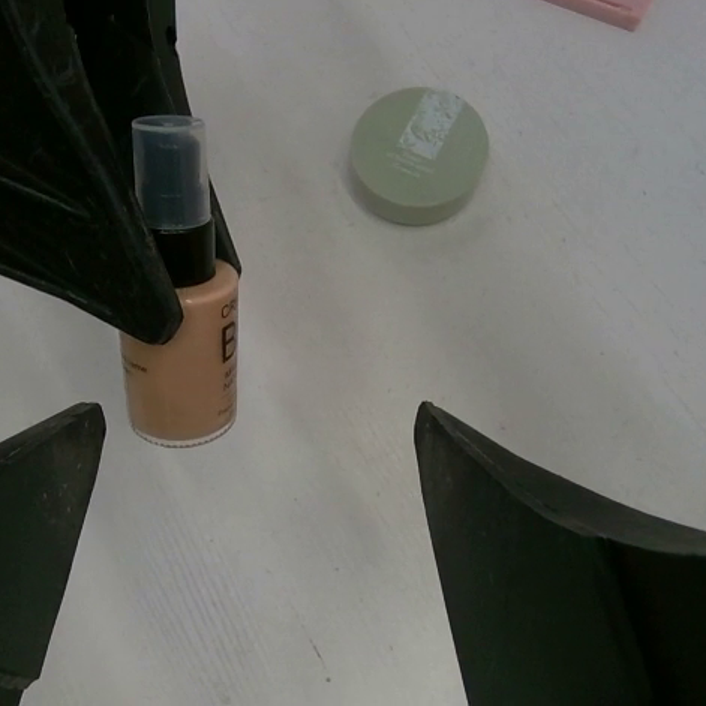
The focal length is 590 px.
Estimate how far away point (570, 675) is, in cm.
7.3
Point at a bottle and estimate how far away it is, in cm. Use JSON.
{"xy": [180, 382], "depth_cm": 17.0}
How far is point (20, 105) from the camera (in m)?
0.140
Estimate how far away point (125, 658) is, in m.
0.303
